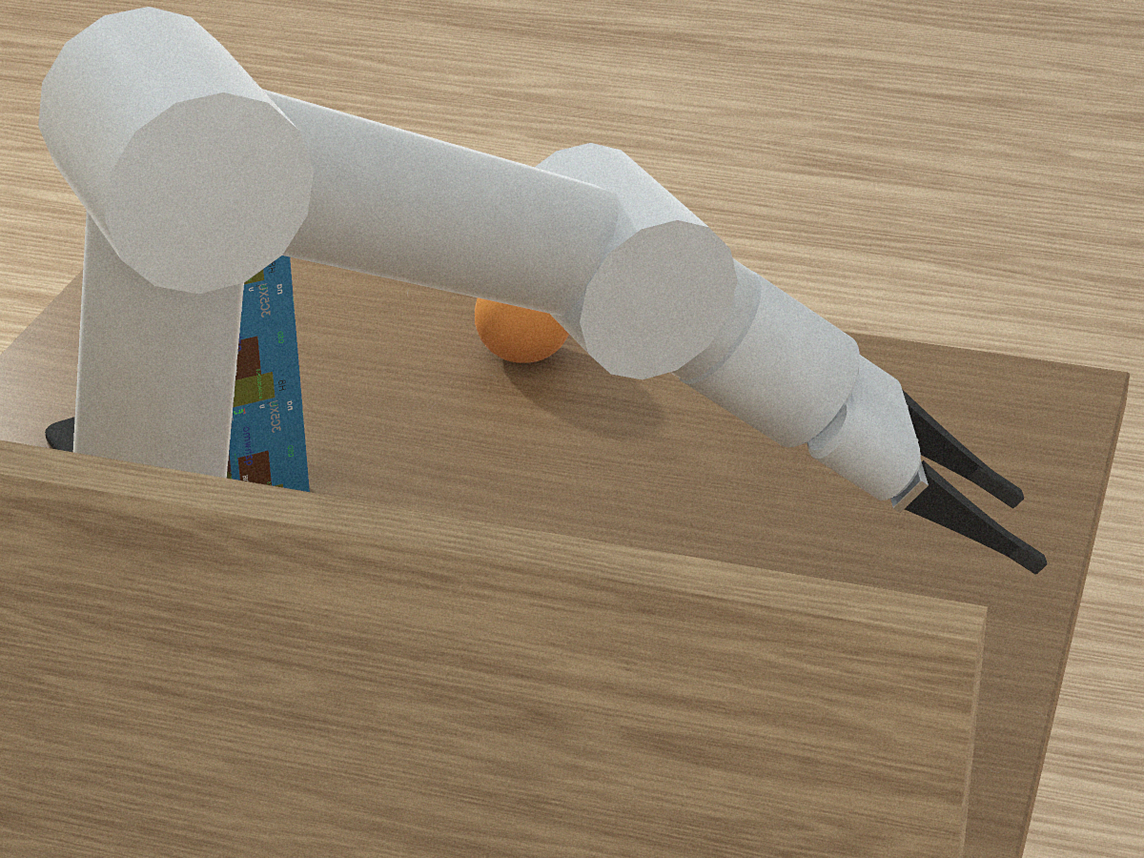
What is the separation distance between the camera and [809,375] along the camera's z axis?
54.11 inches

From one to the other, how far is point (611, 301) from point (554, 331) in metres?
0.474

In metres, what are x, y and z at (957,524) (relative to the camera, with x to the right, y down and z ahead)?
(0.221, 0.055, 1.428)

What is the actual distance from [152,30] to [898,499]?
523mm

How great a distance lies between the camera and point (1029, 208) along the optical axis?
3858mm

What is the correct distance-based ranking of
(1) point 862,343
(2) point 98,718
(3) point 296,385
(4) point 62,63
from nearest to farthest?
(2) point 98,718 → (4) point 62,63 → (3) point 296,385 → (1) point 862,343

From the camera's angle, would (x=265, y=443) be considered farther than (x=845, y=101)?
No

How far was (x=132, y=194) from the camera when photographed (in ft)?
3.455

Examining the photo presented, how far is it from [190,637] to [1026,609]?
0.775m

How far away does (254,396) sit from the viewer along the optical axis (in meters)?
1.614

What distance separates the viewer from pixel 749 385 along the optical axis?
4.493 feet

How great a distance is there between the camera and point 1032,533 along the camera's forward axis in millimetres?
1625

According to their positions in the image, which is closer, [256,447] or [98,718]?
[98,718]

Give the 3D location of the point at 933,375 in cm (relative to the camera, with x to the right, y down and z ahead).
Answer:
(26.0, -3.9, 179.2)

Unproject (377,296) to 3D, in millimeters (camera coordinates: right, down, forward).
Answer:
(-148, -101, 1898)

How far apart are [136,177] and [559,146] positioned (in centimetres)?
303.4

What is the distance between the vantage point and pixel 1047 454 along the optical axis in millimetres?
1703

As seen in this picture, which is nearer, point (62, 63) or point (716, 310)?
point (62, 63)

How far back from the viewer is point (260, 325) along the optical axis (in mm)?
1590

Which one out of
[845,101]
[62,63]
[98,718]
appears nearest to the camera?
[98,718]

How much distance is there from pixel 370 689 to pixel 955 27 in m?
3.712

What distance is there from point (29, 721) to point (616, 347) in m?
0.461

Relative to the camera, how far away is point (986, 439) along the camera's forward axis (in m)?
1.719
